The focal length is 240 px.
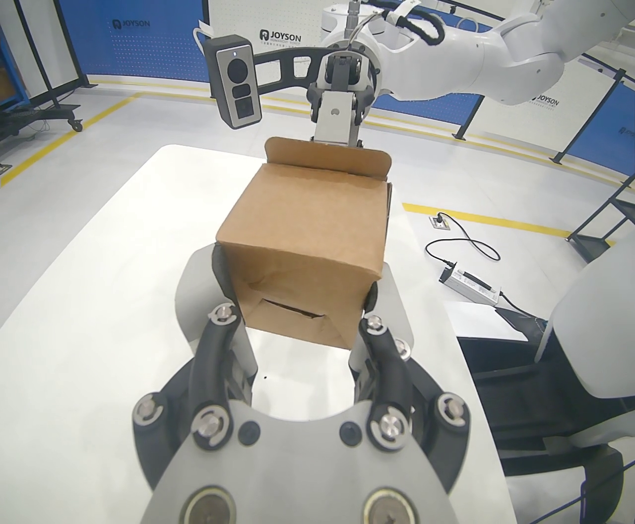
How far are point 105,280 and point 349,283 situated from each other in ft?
1.178

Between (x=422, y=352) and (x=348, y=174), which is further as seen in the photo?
(x=422, y=352)

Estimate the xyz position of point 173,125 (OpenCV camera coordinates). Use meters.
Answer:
(-1.139, -1.241, 2.020)

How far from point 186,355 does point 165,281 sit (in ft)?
0.384

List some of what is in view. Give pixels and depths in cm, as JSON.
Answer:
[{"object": "carton", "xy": [307, 219], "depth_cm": 11.7}, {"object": "power adapter", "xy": [471, 283], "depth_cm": 116.4}, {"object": "table", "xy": [99, 297], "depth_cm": 29.8}]

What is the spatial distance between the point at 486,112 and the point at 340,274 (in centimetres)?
375.8

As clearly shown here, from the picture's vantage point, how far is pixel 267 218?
0.380 ft

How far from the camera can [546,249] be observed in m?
1.556

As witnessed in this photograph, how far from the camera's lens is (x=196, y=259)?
10.2 centimetres

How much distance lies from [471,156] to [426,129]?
66.5cm

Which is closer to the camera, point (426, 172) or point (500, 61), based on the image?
point (500, 61)

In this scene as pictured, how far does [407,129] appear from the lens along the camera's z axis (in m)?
2.699

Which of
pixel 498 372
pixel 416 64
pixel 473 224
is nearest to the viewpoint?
pixel 416 64

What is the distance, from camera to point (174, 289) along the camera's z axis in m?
0.325

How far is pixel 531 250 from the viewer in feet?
4.990

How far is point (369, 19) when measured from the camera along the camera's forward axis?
193 mm

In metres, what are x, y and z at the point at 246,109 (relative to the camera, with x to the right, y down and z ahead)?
(-0.054, -0.147, 0.218)

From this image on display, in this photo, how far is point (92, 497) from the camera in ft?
0.577
